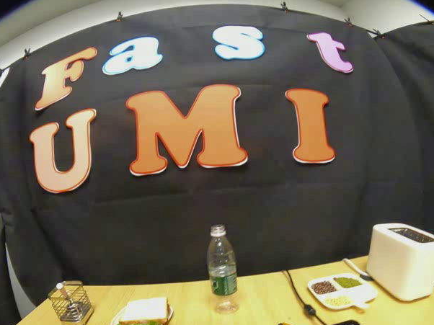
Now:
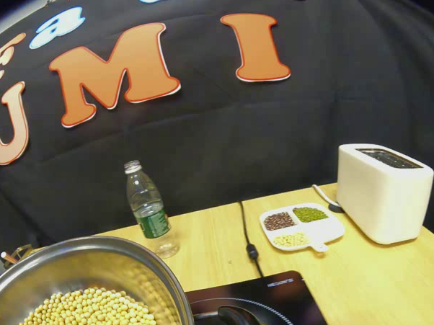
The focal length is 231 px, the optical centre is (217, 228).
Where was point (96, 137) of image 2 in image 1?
[161, 192]
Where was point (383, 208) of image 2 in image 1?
[408, 274]
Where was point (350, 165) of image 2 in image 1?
[382, 241]
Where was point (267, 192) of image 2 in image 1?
[307, 264]
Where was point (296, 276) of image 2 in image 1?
[355, 323]
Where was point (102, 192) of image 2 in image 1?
[155, 247]
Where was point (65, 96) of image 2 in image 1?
[139, 141]
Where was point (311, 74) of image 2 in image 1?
[350, 157]
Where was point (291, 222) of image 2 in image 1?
[334, 288]
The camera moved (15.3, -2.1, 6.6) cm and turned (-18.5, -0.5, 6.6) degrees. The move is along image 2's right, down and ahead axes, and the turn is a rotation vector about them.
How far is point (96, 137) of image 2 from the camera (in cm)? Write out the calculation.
In image 1: (161, 192)
Lens distortion: too large to triangulate
Estimated depth: about 53.4 cm
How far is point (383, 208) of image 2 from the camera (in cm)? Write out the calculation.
In image 1: (408, 274)
Lens distortion: too large to triangulate
Estimated depth: about 29.8 cm
